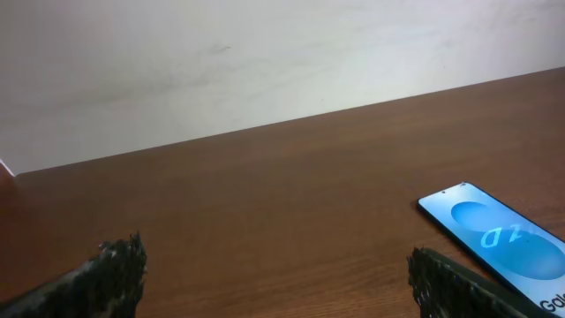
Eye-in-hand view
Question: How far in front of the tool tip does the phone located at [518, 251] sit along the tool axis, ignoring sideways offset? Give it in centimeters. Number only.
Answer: 12.6

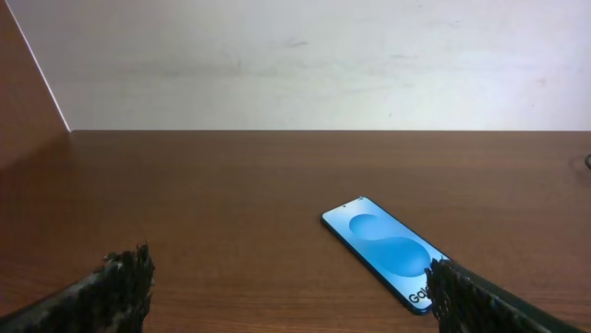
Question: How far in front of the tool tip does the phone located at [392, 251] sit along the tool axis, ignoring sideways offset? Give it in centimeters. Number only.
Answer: 18.2

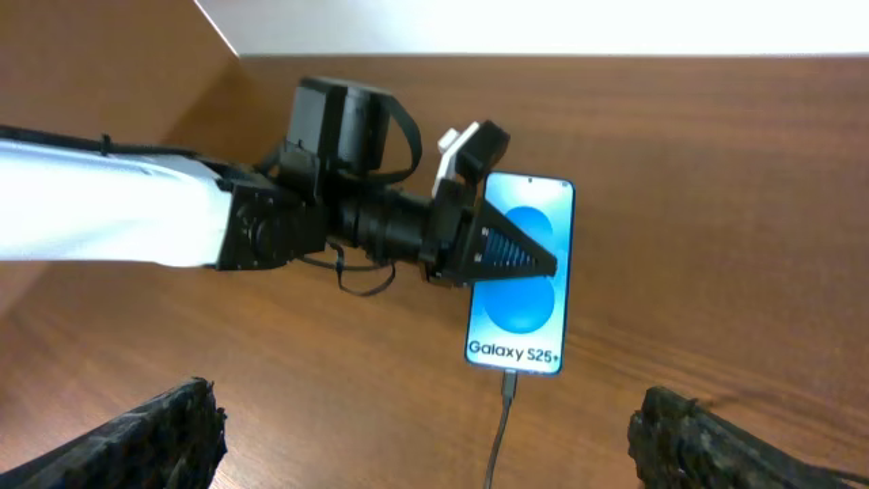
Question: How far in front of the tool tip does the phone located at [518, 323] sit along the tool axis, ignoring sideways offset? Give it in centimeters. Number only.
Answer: 21.5

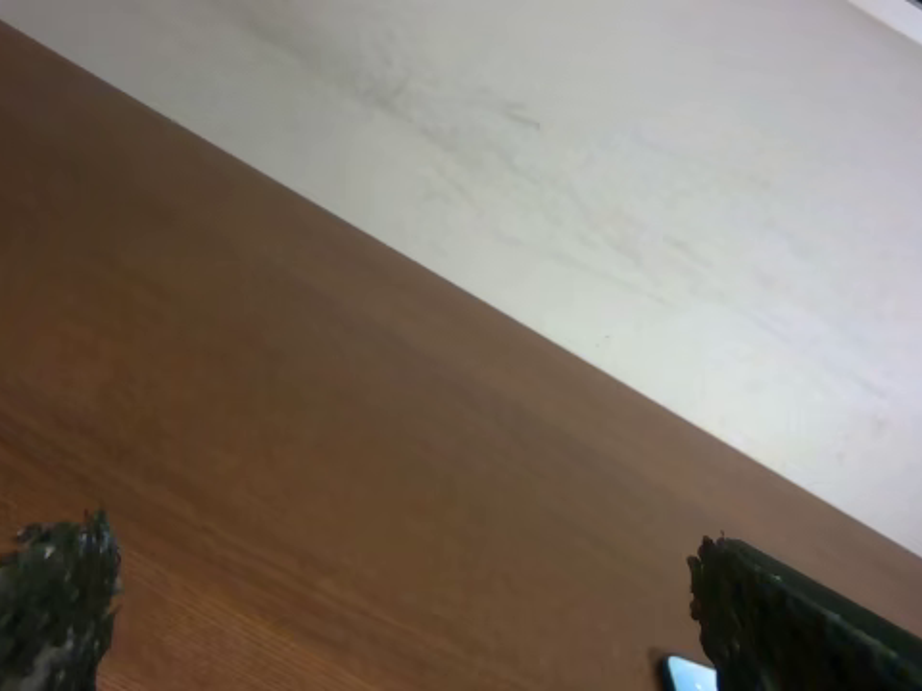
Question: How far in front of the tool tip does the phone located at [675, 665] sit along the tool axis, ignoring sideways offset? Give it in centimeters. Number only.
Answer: 16.5

